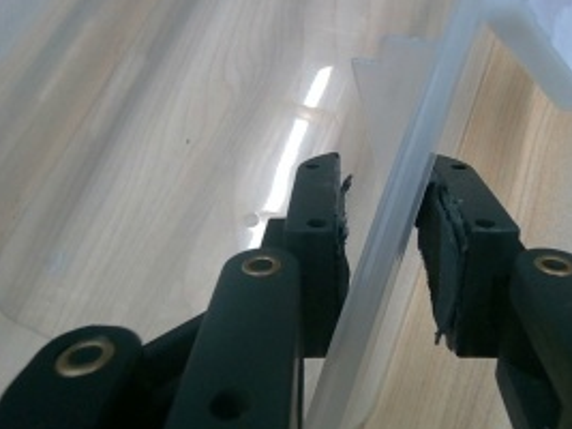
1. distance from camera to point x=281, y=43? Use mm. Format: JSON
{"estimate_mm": 224}
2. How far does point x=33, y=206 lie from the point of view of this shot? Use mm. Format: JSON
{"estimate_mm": 229}
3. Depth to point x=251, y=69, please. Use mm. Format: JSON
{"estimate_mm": 223}
